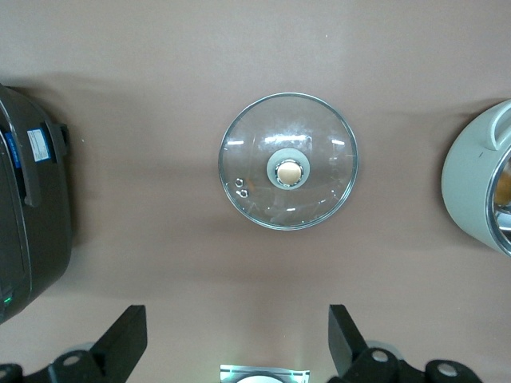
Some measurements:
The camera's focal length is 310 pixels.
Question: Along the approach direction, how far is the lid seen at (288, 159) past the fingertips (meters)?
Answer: 0.337m

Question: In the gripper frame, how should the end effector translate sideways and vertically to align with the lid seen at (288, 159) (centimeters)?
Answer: Right by 5.8cm, then up by 9.0cm

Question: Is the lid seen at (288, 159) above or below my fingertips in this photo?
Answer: Above

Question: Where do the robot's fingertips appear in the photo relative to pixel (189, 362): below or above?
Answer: Above

